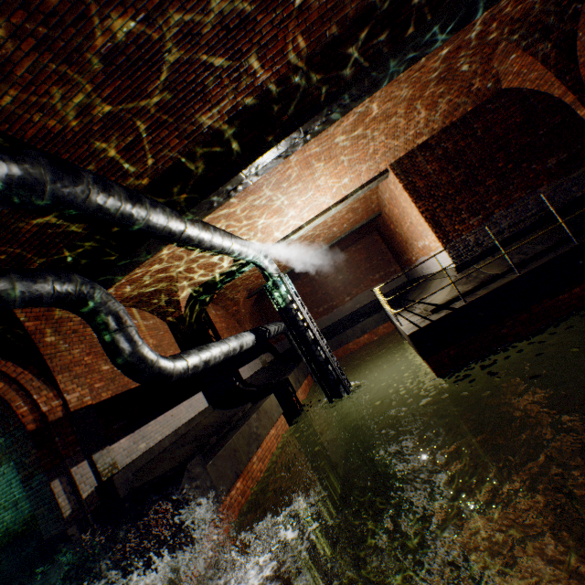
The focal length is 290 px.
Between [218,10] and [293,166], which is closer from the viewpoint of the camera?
[218,10]

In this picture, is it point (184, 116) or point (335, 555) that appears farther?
point (335, 555)

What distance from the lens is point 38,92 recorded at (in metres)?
2.98

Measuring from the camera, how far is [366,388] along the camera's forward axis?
17.0 meters

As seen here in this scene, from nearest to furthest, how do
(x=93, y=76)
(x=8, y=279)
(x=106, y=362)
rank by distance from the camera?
(x=93, y=76) < (x=8, y=279) < (x=106, y=362)

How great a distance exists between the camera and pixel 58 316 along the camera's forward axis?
20.4 feet

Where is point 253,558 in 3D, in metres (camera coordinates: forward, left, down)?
(5.58, 0.74, 5.08)

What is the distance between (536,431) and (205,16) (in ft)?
30.4

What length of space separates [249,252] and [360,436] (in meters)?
6.72

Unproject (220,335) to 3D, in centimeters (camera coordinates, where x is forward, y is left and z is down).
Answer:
(1360, 334, 202)

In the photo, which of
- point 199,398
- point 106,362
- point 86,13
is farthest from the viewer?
point 199,398

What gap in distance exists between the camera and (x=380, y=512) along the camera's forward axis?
30.5 feet

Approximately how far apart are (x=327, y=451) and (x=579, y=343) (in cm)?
866

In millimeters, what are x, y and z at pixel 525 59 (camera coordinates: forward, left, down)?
(7426, -5906, -5906)

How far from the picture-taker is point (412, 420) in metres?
13.9

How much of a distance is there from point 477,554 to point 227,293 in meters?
12.2

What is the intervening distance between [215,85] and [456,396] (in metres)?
7.62

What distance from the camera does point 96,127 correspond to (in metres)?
3.62

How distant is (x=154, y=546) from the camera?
4.11 m

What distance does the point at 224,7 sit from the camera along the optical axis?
10.4 ft

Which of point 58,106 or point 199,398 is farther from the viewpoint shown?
point 199,398

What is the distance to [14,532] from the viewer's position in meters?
6.59

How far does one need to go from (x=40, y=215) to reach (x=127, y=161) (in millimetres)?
1541
